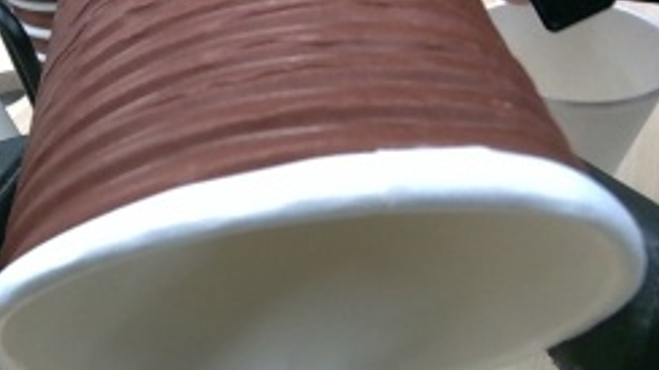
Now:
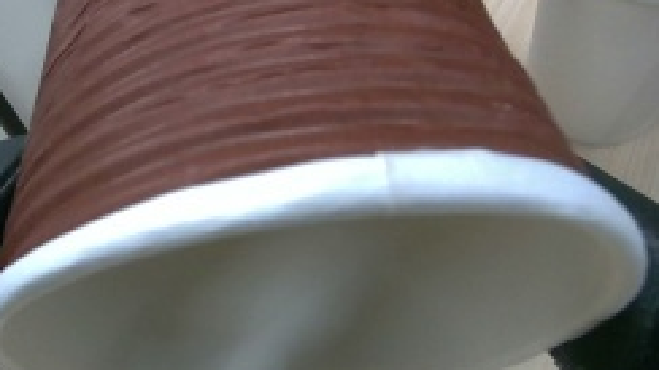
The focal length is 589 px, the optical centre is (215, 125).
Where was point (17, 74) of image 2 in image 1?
out of view
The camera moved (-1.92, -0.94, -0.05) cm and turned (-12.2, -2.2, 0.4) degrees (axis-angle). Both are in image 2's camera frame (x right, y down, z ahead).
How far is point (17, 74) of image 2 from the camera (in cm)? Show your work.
In image 1: out of view, so can't triangulate
Estimated depth ≈ 19.8 cm
